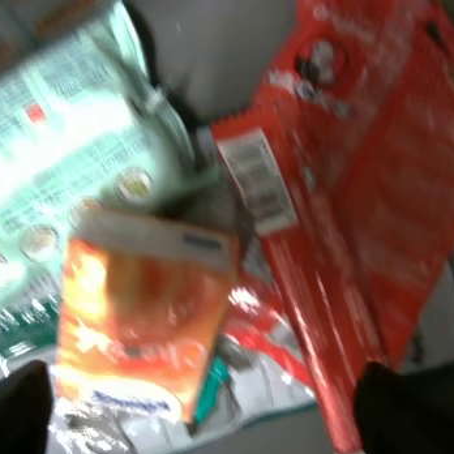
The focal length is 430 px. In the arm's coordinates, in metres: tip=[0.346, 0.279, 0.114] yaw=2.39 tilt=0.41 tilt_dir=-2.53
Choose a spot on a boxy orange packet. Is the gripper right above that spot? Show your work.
Boxy orange packet: at (151, 266)
Where the gripper would land: (187, 338)
Offset right in the image ~ -0.011 m
Offset up in the image ~ 0.022 m
Image right, in the arm's axes = (cos(yaw), sin(yaw)) = (cos(2.39), sin(2.39)) = (-0.731, 0.683)
Image up, in the arm's axes = (-sin(yaw), cos(yaw)) = (-0.683, -0.731)
Move = offset right * image right + offset up * image up = -0.011 * (-0.731, 0.683) + 0.022 * (-0.683, -0.731) = (-0.007, -0.024) m
New position = tip + move = (0.346, 0.279) + (-0.007, -0.024) = (0.339, 0.255) m
Length of the move = sqrt((-0.007)**2 + (-0.024)**2) = 0.025 m
Lined up (within 0.02 m)? 0.025 >= 0.02, so no
